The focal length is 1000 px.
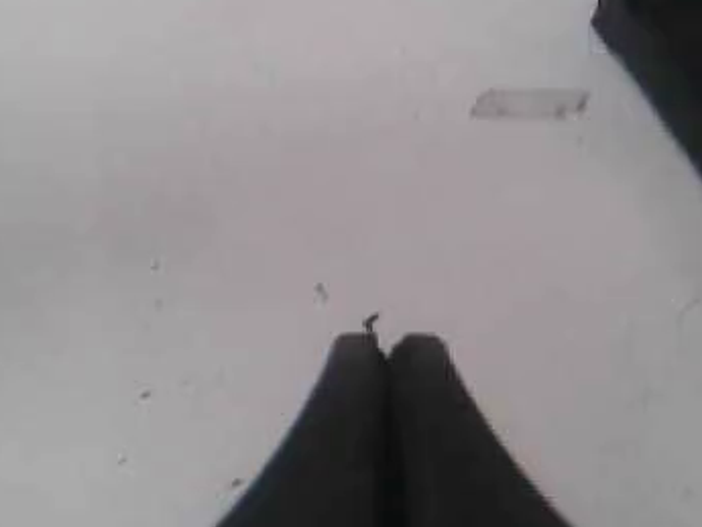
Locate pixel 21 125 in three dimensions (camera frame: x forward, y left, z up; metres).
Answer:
(0.381, 0.125, 0.053)

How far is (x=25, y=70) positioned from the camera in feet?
1.334

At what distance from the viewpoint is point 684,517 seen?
11.07 inches

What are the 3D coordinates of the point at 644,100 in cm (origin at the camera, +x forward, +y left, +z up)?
(41.9, -12.5, 6.9)

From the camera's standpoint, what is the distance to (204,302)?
0.324 meters

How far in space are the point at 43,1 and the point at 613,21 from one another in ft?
0.843

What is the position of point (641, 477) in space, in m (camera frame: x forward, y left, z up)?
(0.289, -0.081, -0.059)

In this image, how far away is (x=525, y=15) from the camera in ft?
1.517

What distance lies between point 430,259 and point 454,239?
0.014 meters

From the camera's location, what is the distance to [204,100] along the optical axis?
399 millimetres

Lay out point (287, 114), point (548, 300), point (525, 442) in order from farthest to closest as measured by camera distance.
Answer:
point (287, 114)
point (548, 300)
point (525, 442)

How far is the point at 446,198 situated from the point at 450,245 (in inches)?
0.95

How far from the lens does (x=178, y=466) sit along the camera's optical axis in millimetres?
283

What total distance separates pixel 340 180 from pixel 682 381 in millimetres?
137

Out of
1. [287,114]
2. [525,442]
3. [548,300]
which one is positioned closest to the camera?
[525,442]

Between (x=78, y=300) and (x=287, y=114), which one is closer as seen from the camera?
(x=78, y=300)

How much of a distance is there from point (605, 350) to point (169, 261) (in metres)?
0.144

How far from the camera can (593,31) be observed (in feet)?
1.491

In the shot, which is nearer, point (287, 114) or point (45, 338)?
point (45, 338)

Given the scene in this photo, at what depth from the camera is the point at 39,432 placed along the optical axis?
11.34 inches

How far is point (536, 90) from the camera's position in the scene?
418 millimetres

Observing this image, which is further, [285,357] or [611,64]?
[611,64]

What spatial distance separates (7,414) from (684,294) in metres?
0.216
